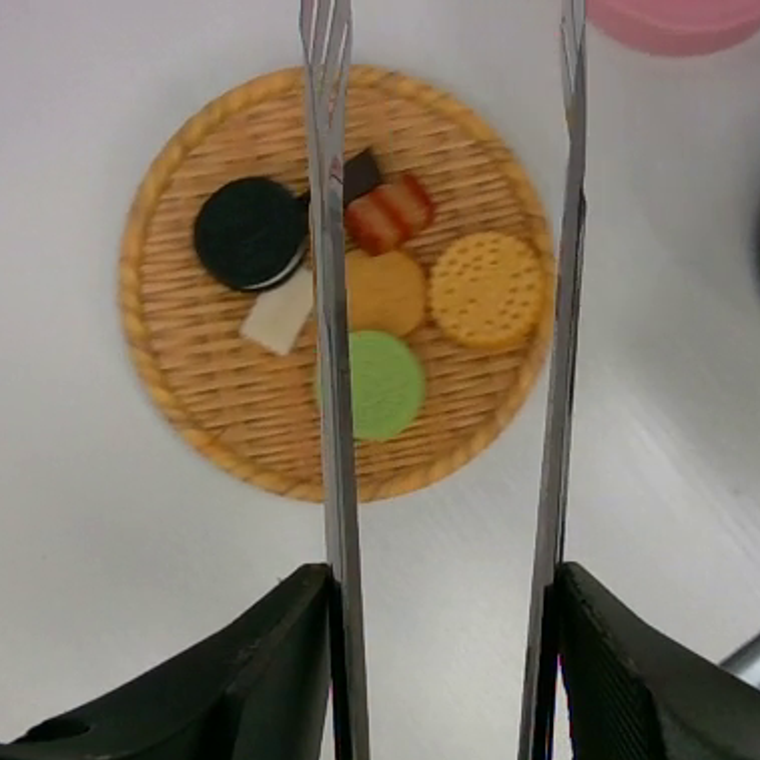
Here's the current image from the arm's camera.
**Question:** Viewed from the camera, which direction does the food at pixel (490,279) move if it trades places with the black cookie at pixel (249,229): left or right? Format: JSON
**Answer:** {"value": "left"}

**Question:** Printed on a clear overhead transparency and flipped over, which side of the black cookie at pixel (249,229) would the food at pixel (490,279) show up on, left or right? Format: JSON
**Answer:** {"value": "left"}

